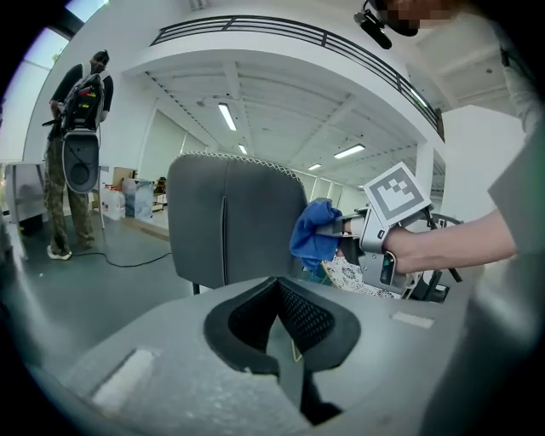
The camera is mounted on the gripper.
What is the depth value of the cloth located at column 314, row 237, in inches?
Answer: Close to 10.1 in.
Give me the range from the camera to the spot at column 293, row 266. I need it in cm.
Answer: It's 30.4 cm away.
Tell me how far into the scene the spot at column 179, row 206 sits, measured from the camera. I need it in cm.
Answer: Estimated at 25.4 cm.
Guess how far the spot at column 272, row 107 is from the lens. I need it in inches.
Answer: Roughly 86.5 in.
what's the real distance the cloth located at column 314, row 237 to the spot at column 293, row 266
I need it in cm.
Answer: Around 10.1 cm.
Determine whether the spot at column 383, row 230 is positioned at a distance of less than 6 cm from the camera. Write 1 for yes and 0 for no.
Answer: 0
